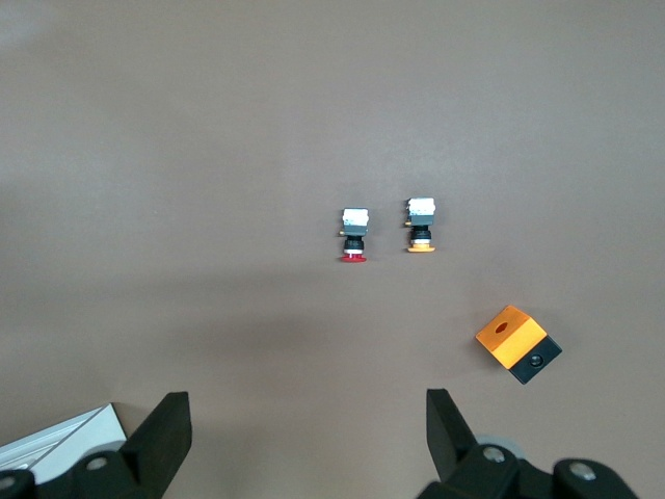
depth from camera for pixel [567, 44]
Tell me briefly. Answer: About 55.8 centimeters from the camera.
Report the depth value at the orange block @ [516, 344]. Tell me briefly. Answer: Maybe 53.3 centimeters.
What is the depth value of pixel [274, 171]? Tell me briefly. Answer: About 59.5 centimeters from the camera.
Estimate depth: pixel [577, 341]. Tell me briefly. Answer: 60.4 centimeters, roughly.
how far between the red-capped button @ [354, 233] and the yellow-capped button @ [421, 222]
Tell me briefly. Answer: Close to 9.5 centimeters.
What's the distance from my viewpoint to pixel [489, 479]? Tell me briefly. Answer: Roughly 9.5 centimeters from the viewpoint.
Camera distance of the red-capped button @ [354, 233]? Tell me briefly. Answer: Maybe 57.2 centimeters.
